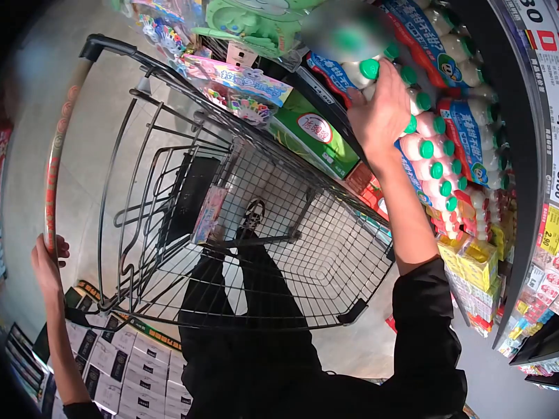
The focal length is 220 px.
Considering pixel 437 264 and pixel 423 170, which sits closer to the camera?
pixel 437 264

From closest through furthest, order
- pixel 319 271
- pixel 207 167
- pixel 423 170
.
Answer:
pixel 423 170, pixel 207 167, pixel 319 271

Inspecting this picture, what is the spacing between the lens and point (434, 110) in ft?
0.984

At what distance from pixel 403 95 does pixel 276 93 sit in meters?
0.193

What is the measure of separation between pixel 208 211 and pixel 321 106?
0.409 m

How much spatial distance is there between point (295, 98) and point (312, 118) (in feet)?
0.249

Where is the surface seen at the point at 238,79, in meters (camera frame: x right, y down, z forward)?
(-0.069, -0.204, 0.292)

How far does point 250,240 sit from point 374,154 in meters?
0.544

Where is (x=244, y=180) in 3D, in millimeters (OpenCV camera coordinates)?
(-110, -91, 672)

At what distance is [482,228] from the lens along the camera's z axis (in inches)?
13.77

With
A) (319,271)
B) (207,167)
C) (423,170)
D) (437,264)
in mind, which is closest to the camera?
(437,264)

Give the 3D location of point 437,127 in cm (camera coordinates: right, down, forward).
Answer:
(27.6, -15.1, 28.4)

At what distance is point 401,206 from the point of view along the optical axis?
0.875ft

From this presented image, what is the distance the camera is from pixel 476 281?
0.422m

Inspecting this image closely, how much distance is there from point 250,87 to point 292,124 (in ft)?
0.946

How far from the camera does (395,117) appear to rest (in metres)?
0.242

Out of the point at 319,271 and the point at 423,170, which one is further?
the point at 319,271

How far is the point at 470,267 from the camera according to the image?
39.1 centimetres

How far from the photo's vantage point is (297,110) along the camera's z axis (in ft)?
1.837

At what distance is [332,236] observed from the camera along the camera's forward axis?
746 mm

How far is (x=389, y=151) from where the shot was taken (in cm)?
27.1

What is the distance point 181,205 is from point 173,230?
0.203 ft
